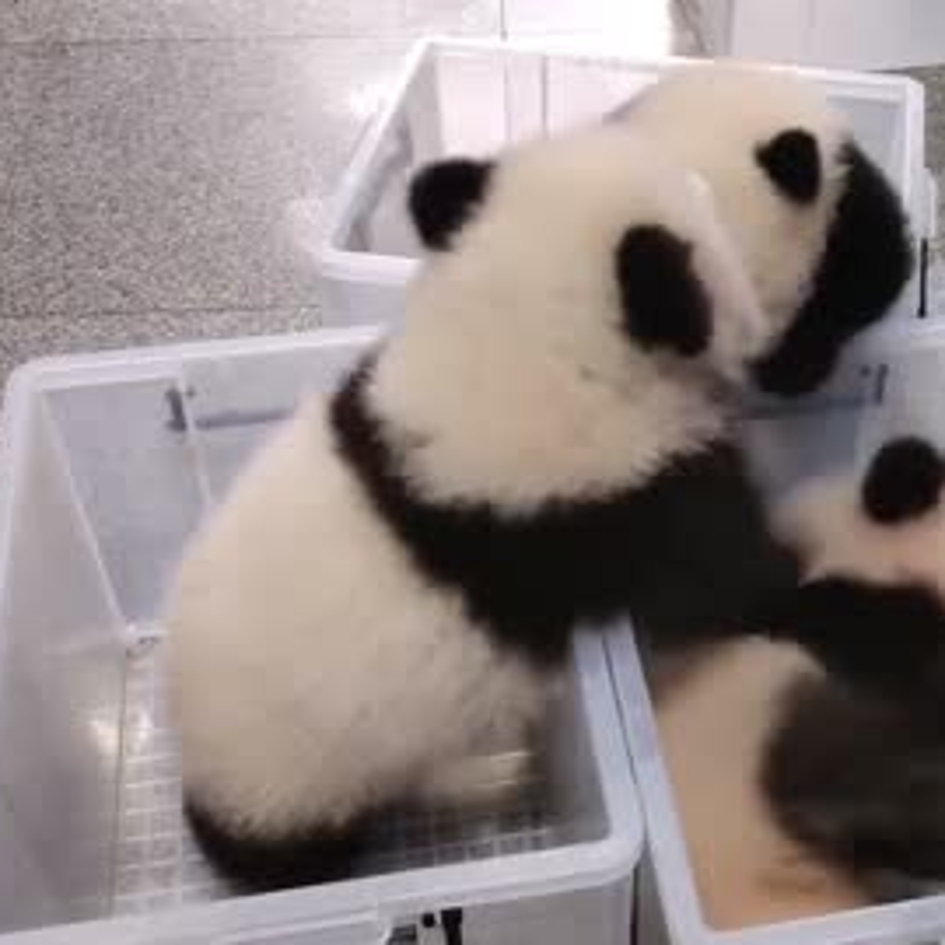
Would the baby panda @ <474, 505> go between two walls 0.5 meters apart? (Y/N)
Y
